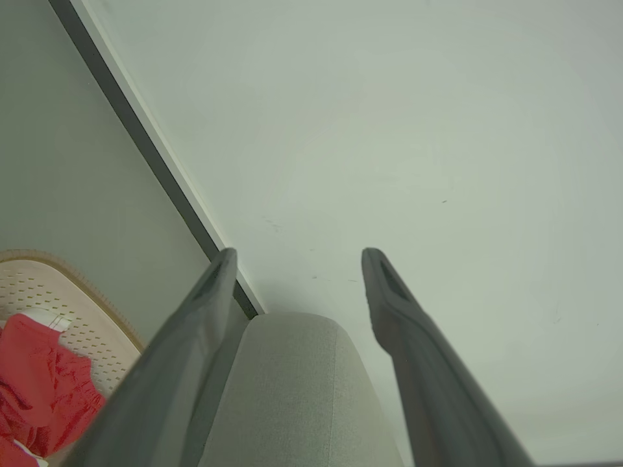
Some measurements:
Between the spot at <244, 230> and the spot at <8, 404>, the one lying at greater depth is the spot at <244, 230>.
Between the spot at <622, 409> and the spot at <160, 192>, the one lying at greater depth is the spot at <622, 409>.
Between the spot at <2, 314> and the spot at <620, 150>, the one lying at greater depth is the spot at <620, 150>.
The depth of the spot at <189, 36> is 54.5 centimetres.
